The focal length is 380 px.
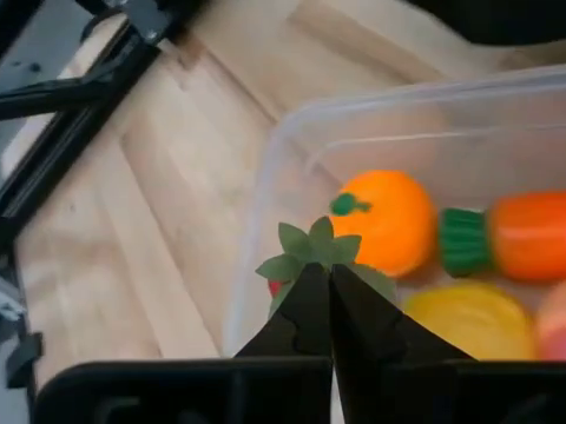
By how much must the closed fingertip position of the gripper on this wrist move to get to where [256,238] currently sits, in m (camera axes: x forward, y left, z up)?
(0.075, 0.028, 0.006)

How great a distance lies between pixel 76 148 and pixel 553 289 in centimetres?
47.2

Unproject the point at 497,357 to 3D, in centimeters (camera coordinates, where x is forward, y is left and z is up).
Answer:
(13.9, -8.0, -5.5)

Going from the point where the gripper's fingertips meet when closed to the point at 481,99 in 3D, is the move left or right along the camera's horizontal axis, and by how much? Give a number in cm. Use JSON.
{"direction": "right", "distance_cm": 5.1}

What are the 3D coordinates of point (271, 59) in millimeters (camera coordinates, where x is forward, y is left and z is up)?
(324, 9, 129)

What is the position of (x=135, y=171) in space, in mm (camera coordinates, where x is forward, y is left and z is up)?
(385, 146, 40)

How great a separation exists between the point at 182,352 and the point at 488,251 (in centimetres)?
22.3

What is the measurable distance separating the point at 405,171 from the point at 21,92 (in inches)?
15.65

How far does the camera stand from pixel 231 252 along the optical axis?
0.286m

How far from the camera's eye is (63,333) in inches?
14.71

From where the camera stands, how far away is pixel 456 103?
129mm

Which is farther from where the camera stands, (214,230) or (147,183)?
(147,183)

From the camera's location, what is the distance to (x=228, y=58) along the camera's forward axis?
0.357m

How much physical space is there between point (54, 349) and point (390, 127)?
0.382 metres

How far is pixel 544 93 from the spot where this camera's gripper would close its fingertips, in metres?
0.085

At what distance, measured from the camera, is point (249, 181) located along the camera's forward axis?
29.6cm

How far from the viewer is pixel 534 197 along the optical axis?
0.152 m

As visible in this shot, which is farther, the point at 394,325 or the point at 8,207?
the point at 8,207

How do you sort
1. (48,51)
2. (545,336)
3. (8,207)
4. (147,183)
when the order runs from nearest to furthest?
(545,336) < (147,183) < (8,207) < (48,51)

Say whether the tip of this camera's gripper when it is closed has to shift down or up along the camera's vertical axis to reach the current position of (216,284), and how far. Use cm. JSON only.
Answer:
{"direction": "down", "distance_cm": 3.5}

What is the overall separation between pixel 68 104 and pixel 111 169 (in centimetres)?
8.1

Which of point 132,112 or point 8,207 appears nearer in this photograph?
point 132,112

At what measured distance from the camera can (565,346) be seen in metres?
0.130

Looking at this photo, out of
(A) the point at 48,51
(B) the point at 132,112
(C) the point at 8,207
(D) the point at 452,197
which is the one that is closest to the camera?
(D) the point at 452,197

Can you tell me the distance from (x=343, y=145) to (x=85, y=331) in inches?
12.23

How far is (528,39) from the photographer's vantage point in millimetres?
171

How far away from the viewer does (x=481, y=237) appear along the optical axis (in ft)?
0.520
